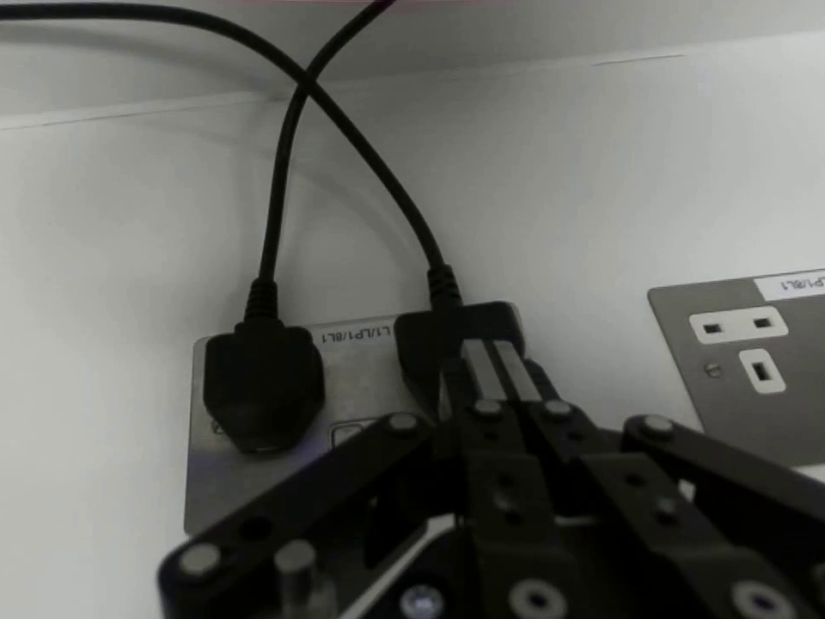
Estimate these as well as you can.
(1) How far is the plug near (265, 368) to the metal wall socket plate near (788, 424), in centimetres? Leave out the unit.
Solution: 20.8
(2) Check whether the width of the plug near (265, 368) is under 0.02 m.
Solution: nope
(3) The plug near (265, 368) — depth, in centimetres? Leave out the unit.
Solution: 23.1
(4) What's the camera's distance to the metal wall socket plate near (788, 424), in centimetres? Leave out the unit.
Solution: 23.2
